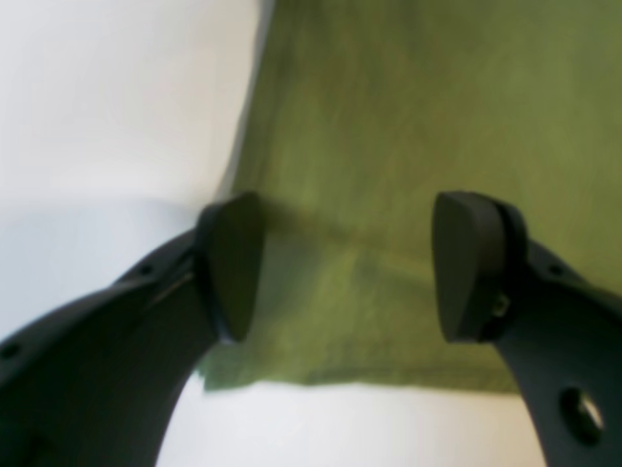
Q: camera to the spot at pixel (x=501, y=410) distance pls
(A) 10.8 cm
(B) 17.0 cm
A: B
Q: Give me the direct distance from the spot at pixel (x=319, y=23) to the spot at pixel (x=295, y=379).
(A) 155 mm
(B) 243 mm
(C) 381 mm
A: A
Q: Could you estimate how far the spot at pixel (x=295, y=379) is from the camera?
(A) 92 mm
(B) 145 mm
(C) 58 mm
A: B
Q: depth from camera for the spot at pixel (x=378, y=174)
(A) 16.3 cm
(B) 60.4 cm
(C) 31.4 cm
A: A
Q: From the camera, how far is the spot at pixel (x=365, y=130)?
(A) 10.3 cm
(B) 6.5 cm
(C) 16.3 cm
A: C
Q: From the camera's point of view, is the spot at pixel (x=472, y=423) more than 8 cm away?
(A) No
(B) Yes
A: B
